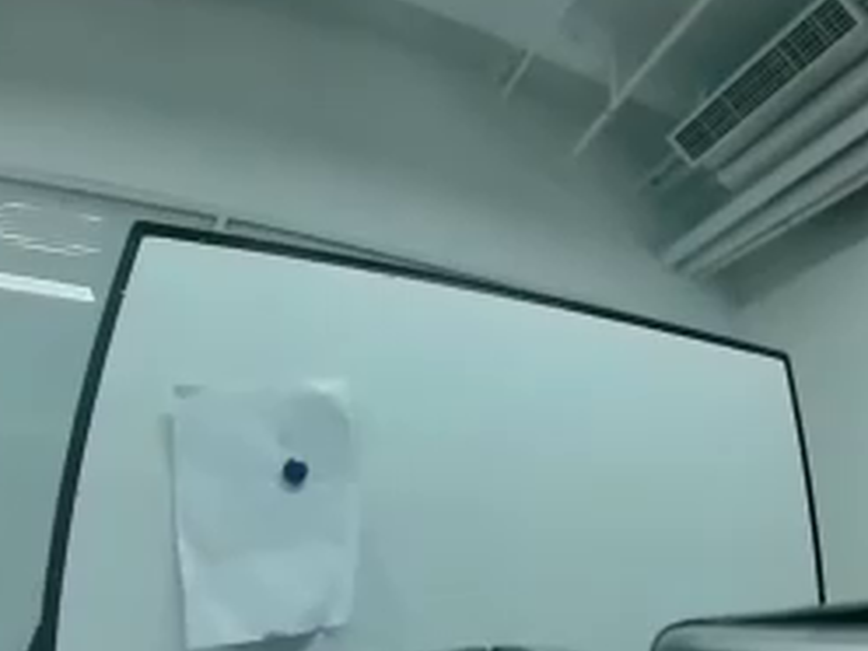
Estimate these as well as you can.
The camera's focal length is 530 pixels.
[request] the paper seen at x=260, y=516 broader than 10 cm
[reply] Yep.
